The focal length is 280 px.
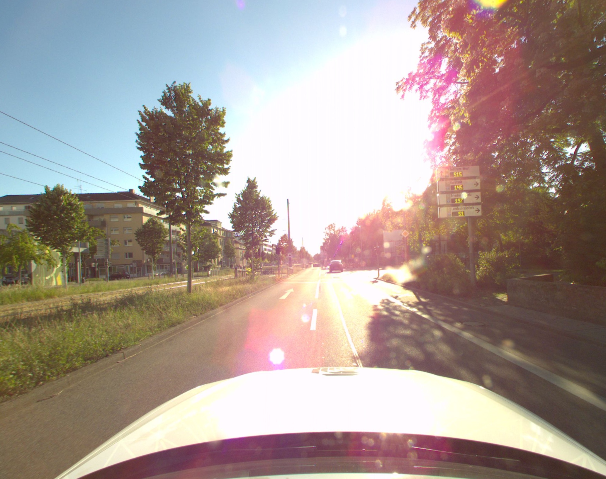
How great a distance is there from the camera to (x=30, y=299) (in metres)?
15.8

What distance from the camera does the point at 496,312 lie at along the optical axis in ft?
23.7

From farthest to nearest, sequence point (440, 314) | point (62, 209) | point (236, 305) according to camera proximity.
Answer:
point (62, 209)
point (236, 305)
point (440, 314)

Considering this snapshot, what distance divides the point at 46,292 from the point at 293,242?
33990 millimetres

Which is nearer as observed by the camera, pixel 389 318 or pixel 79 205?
pixel 389 318

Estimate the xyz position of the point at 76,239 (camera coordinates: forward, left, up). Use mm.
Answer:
(21641, 15673, -108)

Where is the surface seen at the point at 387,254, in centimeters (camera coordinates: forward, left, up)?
(6965, -2141, -379)

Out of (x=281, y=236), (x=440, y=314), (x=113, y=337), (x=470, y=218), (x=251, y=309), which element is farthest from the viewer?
(x=281, y=236)

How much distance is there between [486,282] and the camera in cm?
1230

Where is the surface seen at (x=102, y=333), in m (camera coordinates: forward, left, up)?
(4.91, 3.24, -1.53)

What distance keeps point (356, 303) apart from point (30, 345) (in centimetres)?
829

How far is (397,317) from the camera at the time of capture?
7.31m

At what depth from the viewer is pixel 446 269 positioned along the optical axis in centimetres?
1366

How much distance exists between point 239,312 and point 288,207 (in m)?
30.0

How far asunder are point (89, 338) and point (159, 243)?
2851 cm

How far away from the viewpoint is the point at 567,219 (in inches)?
279

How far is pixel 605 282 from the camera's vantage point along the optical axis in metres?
5.84

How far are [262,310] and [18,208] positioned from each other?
8610 centimetres

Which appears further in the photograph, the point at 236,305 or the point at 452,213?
the point at 452,213

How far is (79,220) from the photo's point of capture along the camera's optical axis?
2143 cm

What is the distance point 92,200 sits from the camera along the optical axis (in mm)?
68618

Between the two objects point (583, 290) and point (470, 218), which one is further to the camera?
point (470, 218)

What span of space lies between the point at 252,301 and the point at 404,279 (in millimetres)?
10570
